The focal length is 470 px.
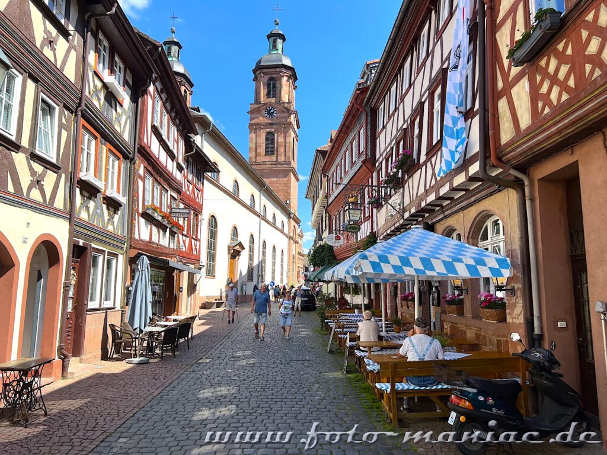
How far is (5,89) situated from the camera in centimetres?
675

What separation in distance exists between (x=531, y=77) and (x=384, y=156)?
10.1 meters

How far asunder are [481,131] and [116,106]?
339 inches

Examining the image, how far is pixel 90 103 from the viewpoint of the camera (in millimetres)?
9594

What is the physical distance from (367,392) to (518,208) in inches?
141

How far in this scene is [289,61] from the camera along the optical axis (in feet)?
190

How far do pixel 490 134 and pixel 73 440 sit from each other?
6690mm

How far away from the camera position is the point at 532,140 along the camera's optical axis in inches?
229

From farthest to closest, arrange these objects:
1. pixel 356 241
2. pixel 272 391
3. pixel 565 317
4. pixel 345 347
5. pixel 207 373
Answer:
pixel 356 241
pixel 345 347
pixel 207 373
pixel 272 391
pixel 565 317

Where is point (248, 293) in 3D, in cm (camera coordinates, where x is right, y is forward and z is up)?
(-473, 4031, -570)

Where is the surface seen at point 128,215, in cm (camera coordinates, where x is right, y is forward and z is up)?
(-466, 1244, 31)

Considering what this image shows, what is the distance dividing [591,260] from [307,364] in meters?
6.39

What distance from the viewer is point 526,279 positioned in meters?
6.46

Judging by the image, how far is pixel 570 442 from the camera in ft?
15.7

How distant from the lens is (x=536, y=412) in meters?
5.87

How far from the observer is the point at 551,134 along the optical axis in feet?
17.7

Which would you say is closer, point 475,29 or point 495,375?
point 495,375

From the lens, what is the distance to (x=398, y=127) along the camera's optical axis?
45.4 feet

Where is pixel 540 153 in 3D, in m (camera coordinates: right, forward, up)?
(2.98, 5.89, 0.93)

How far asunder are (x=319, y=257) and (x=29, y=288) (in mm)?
21043

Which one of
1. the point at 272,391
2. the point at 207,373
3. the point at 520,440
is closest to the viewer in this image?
the point at 520,440

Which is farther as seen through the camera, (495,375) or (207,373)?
(207,373)
